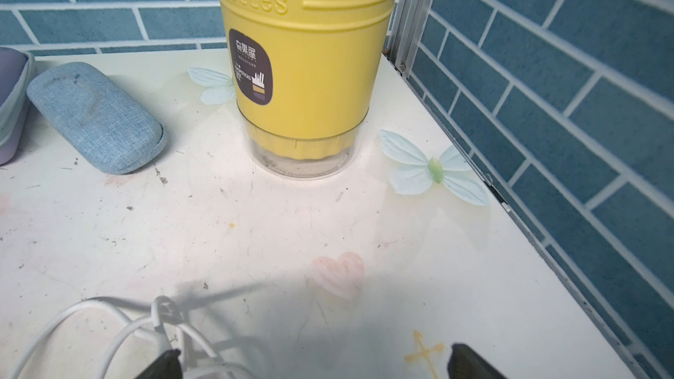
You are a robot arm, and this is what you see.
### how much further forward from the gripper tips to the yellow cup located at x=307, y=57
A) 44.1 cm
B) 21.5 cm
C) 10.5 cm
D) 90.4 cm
C

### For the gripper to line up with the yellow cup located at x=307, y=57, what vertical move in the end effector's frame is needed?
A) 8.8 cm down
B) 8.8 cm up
B

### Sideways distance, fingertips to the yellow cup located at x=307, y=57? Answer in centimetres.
0.2 cm left

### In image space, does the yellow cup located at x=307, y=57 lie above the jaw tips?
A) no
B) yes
B

